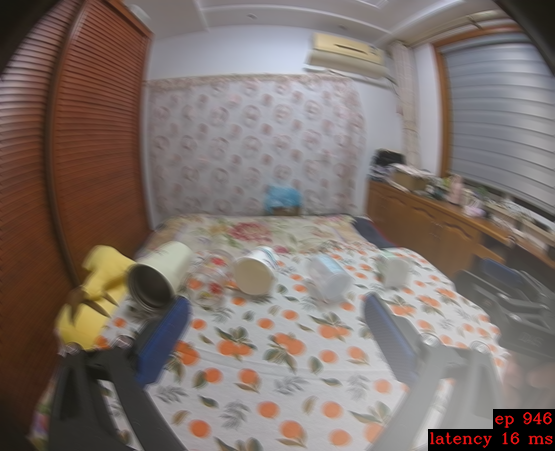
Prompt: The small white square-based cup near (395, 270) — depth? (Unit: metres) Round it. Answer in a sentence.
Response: The small white square-based cup near (395, 270) is at a depth of 0.4 m.

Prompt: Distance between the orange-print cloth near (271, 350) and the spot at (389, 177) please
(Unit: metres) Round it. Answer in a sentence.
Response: The actual distance between the orange-print cloth near (271, 350) and the spot at (389, 177) is close to 2.1 m.

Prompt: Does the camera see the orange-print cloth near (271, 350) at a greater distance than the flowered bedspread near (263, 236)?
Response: no

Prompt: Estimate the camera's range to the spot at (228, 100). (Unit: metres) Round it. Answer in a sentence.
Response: The z-distance from the camera to the spot at (228, 100) is 1.8 m.

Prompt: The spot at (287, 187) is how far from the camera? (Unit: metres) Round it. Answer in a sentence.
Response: The camera is separated from the spot at (287, 187) by 2.2 m.

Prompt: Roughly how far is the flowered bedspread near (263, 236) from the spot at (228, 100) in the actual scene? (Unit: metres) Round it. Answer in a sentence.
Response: In the real scene, the flowered bedspread near (263, 236) and the spot at (228, 100) are separated by 1.5 m, point to point.

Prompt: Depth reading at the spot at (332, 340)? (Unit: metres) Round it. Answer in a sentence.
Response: Seen from the camera, the spot at (332, 340) lies at a depth of 0.3 m.

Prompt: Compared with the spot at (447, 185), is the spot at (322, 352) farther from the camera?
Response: no

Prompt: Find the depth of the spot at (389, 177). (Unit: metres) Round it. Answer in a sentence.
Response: The range from the camera to the spot at (389, 177) is 1.9 m.

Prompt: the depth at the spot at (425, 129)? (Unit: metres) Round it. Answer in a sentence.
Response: The spot at (425, 129) lies at roughly 1.6 m from the camera.

